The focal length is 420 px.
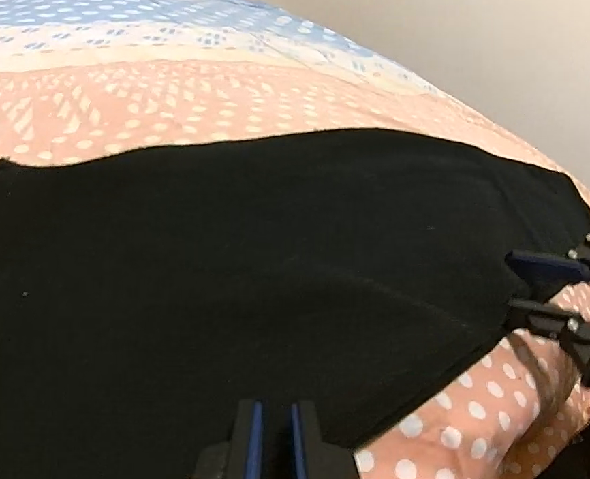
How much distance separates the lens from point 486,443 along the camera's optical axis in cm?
15.3

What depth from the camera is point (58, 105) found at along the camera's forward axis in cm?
25.7

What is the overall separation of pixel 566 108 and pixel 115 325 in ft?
5.11

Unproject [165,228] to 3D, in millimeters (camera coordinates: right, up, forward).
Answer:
(-51, 5, 161)

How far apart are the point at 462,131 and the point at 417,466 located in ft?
1.43

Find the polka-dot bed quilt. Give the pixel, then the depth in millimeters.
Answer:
(82, 81), 299 millimeters

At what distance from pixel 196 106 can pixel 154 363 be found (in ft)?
0.69

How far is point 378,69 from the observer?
0.73 m

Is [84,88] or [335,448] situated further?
[84,88]

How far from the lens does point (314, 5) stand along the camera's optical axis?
1907 millimetres

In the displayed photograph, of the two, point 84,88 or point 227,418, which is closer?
point 227,418

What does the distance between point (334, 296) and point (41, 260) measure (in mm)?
112

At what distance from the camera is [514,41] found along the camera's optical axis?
128.3 cm

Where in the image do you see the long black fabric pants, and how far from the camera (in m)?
[150,285], 0.140 m

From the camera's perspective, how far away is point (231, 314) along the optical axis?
0.470 feet

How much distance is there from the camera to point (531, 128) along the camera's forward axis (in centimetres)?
131.8

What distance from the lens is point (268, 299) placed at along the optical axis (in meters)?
0.15

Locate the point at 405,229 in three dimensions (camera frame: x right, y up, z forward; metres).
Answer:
(0.059, 0.006, 0.223)

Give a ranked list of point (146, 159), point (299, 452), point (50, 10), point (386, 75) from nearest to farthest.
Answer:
point (299, 452)
point (146, 159)
point (50, 10)
point (386, 75)
